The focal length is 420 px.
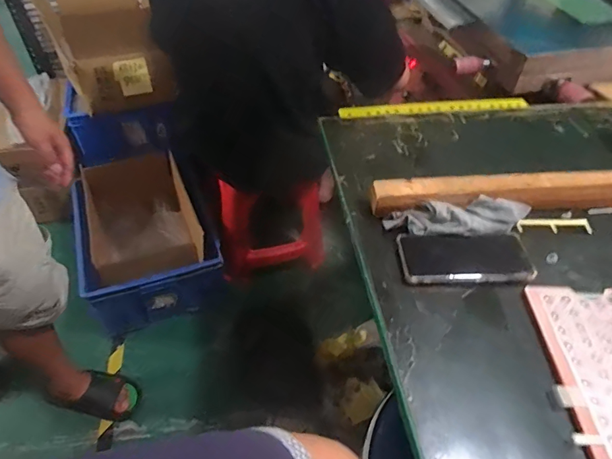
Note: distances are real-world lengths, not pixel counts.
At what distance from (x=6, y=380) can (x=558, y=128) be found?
56.61 inches

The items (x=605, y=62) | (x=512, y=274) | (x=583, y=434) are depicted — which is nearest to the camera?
(x=583, y=434)

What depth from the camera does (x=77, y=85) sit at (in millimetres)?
1358

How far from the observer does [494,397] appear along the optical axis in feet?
1.504

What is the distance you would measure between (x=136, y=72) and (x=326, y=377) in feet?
3.511

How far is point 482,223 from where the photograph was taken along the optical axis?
0.588m

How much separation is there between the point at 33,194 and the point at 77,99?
388 mm

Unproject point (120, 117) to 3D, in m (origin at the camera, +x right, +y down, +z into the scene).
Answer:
(-0.621, -0.373, 1.382)

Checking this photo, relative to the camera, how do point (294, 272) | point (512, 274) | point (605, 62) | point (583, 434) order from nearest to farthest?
point (583, 434) < point (512, 274) < point (605, 62) < point (294, 272)

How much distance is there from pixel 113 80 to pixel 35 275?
786mm

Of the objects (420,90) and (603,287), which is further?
(420,90)

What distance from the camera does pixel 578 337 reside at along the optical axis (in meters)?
0.497

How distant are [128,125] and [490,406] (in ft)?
4.447

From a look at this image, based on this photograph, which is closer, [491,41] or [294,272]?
[491,41]

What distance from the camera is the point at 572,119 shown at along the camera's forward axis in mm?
788

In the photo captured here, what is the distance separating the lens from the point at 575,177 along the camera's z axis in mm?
620

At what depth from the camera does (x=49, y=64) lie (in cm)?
176.9

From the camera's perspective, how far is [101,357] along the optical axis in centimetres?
121.7

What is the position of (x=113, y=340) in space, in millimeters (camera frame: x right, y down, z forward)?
(-577, 332, 1233)

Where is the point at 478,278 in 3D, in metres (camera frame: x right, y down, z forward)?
(0.214, 0.061, 0.542)

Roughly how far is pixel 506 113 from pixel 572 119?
0.358ft

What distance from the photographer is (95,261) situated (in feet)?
4.377

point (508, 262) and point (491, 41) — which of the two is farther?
point (491, 41)
